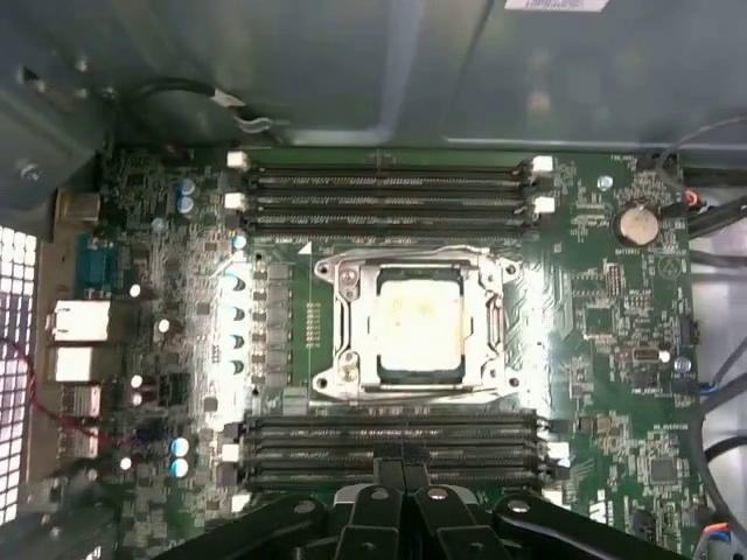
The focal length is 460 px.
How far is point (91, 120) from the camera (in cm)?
18.2
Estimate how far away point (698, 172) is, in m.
0.261
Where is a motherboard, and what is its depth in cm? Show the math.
Location: (479, 312)
Edge pixels: (122, 354), (693, 349)
Size in the image = sqrt((693 - 122)**2 + (354 - 349)**2) = 571 px
Actual size ~ 28.8 cm
Distance = focal length * actual size / size in the image = 460 * 28.8 / 571 = 23.2 cm
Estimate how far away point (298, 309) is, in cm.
23.0
